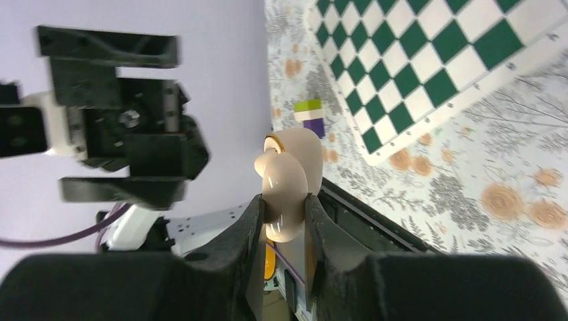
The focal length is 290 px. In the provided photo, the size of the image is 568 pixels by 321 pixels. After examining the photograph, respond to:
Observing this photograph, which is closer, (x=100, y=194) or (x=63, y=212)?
(x=100, y=194)

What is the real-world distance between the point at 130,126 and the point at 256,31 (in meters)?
0.657

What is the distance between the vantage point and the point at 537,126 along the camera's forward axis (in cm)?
27.5

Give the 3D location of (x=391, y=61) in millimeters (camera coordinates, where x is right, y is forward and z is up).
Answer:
(150, 412, 147)

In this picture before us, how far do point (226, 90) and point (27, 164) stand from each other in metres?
0.517

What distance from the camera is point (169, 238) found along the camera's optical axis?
558 mm

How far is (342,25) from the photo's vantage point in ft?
1.590

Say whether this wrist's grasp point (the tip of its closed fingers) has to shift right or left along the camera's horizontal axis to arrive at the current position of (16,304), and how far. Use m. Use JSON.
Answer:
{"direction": "left", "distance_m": 0.028}

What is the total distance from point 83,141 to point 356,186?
439mm

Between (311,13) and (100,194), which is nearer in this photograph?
(100,194)

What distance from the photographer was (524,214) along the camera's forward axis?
30.1 centimetres

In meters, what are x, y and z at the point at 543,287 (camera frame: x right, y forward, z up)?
(0.027, 0.031, -0.013)

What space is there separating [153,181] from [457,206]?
35.8 cm

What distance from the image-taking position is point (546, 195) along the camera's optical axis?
282 millimetres

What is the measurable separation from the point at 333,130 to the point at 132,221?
0.389 metres

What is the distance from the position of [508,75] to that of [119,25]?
0.763m

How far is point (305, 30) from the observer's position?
59.0 cm

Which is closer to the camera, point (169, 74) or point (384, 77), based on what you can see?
point (384, 77)

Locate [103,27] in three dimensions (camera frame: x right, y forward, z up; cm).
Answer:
(-42.2, 66.0, 31.4)

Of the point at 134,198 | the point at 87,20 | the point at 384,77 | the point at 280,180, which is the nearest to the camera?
the point at 280,180

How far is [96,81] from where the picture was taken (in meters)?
0.232

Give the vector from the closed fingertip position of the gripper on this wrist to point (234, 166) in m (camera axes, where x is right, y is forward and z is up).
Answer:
(-0.166, 0.784, 0.008)

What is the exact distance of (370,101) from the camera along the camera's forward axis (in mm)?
466

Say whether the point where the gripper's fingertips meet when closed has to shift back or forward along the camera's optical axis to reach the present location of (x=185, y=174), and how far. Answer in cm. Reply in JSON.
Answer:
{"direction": "forward", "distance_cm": 12.2}

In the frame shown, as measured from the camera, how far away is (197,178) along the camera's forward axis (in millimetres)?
888

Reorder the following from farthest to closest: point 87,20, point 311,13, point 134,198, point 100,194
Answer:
point 87,20, point 311,13, point 100,194, point 134,198

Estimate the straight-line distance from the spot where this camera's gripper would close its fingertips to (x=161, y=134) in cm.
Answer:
16.2
